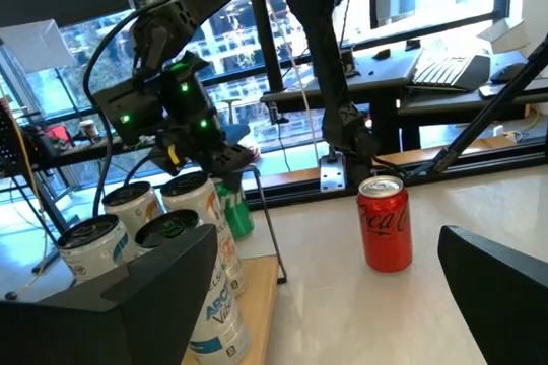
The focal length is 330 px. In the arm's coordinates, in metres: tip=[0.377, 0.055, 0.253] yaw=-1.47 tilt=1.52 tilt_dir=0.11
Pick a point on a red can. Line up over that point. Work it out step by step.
Red can: pixel (383, 198)
Where the gripper would land: below the picture
Gap right in the picture ≈ 0.079 m
Gap up in the picture ≈ 0.265 m
Picture right, in the arm's axes = (cos(yaw), sin(yaw)) = (cos(-1.47), sin(-1.47)) = (0.101, -0.995)
Picture up, in the arm's axes = (-sin(yaw), cos(yaw)) = (0.995, 0.101)
Move = gap right · picture right + gap up · picture up = 0.079 · (0.101, -0.995) + 0.265 · (0.995, 0.101) = (0.272, -0.052) m
Goal = tip + move = (0.377, 0.055) + (0.272, -0.052) = (0.649, 0.003) m
Distance to move = √(0.272² + (-0.052)²) = 0.277 m
Lined up already (within 0.02 m)? 0.277 ≥ 0.02, so no
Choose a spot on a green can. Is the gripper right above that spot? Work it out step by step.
Green can: pixel (229, 189)
Where the gripper would land: below the picture
Gap right in the picture ≈ -0.127 m
Gap up in the picture ≈ 0.373 m
Picture right, in the arm's axes = (cos(yaw), sin(yaw)) = (cos(-1.47), sin(-1.47)) = (0.101, -0.995)
Picture up, in the arm's axes = (-sin(yaw), cos(yaw)) = (0.995, 0.101)
Move = gap right · picture right + gap up · picture up = -0.127 · (0.101, -0.995) + 0.373 · (0.995, 0.101) = (0.358, 0.164) m
Goal = tip + move = (0.377, 0.055) + (0.358, 0.164) = (0.735, 0.219) m
Distance to move = √(0.358² + 0.164²) = 0.394 m
Lined up (within 0.02 m)? 0.394 ≥ 0.02, so no
